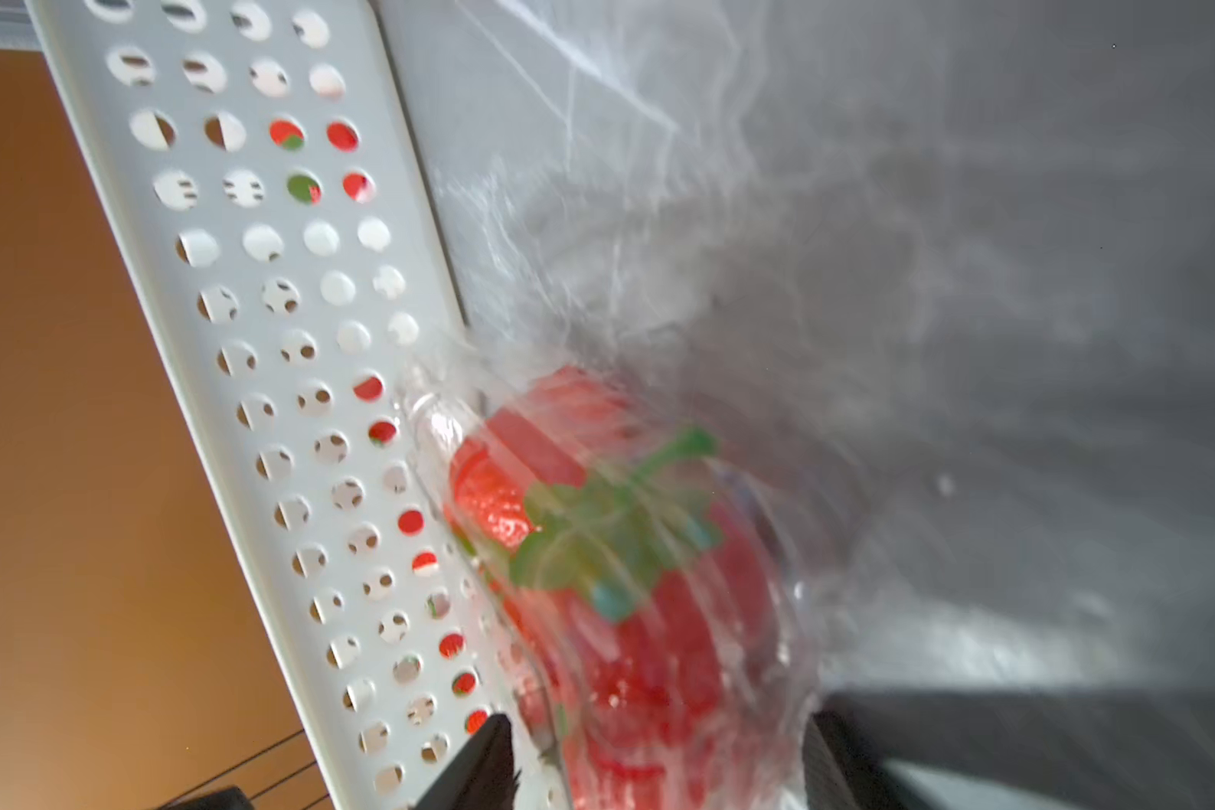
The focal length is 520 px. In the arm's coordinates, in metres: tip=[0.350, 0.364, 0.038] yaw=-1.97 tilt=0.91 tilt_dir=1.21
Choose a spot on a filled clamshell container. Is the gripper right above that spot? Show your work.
Filled clamshell container: pixel (761, 572)
Going straight down, the gripper lands at: (664, 743)
Offset right in the image ≈ 0.002 m
Offset up in the image ≈ 0.029 m
Image right, in the arm's axes = (cos(yaw), sin(yaw)) = (cos(-1.97), sin(-1.97)) = (-0.389, -0.921)
Image up, in the arm's axes = (-sin(yaw), cos(yaw)) = (0.921, -0.389)
Move = offset right · image right + offset up · image up = 0.002 · (-0.389, -0.921) + 0.029 · (0.921, -0.389) = (0.026, -0.013) m
Goal = tip + move = (0.350, 0.364) + (0.026, -0.013) = (0.376, 0.351) m
Distance to move = √(0.026² + (-0.013)²) = 0.029 m
Lined up (within 0.02 m)? 0.029 ≥ 0.02, so no
